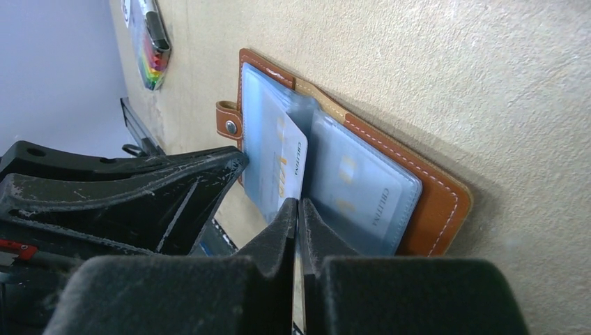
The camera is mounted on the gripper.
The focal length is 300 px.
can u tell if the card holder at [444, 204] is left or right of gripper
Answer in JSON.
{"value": "right"}

